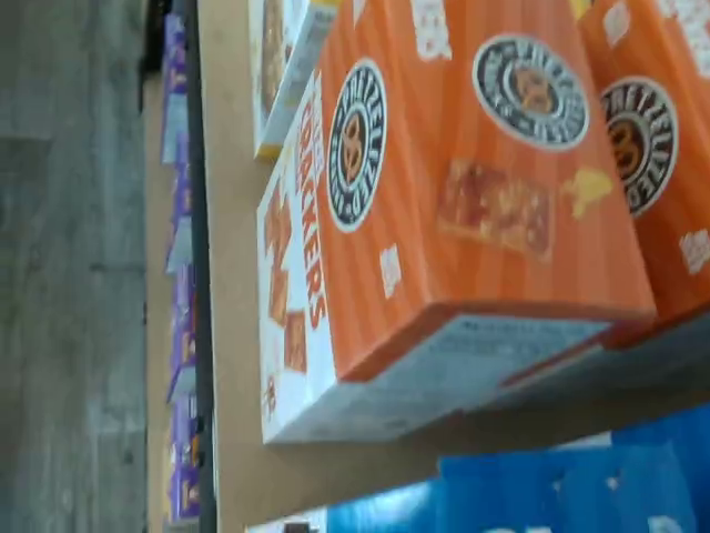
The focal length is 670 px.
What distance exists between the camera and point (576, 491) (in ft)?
0.49

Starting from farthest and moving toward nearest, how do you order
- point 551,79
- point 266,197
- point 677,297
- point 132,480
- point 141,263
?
1. point 141,263
2. point 132,480
3. point 266,197
4. point 677,297
5. point 551,79

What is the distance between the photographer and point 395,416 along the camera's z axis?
0.30 meters

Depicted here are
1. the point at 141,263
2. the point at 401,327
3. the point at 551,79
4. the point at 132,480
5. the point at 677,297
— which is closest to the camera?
the point at 401,327

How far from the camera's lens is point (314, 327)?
0.26 m

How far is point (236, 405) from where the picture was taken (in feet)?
1.14

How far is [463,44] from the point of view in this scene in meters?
0.20

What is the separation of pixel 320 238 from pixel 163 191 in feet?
2.97

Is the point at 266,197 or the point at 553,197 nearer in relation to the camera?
the point at 553,197

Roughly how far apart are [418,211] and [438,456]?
0.745 ft

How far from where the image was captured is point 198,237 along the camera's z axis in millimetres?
428

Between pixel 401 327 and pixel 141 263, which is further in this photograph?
pixel 141 263

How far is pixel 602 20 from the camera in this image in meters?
0.28

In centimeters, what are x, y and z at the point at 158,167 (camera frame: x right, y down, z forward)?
(-34.0, -18.3, 110.7)

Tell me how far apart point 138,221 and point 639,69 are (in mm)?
996

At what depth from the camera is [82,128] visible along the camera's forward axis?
1.16m

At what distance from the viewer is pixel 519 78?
20.2 cm

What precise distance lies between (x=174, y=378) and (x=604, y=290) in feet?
2.40

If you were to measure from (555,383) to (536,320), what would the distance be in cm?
16.5

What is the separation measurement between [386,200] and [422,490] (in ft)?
0.27

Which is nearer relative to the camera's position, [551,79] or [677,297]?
[551,79]

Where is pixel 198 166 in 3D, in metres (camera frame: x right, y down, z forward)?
(-0.108, -0.073, 0.433)

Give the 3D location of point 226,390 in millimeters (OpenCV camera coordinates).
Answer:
(-72, 58, 349)
